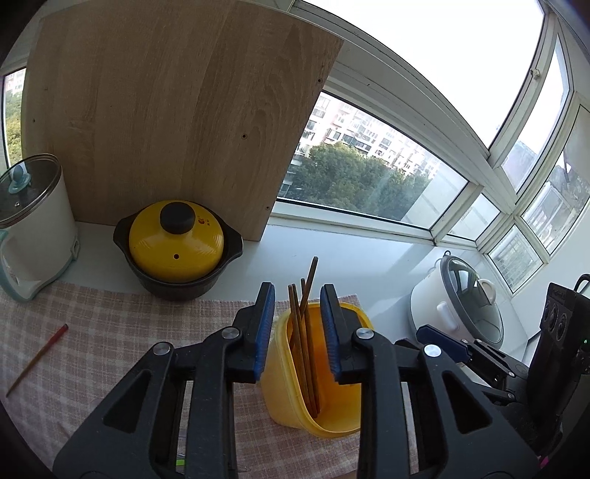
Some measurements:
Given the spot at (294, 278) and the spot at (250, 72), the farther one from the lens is the spot at (294, 278).
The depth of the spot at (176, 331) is 269 mm.
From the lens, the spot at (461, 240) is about 1054 mm away.
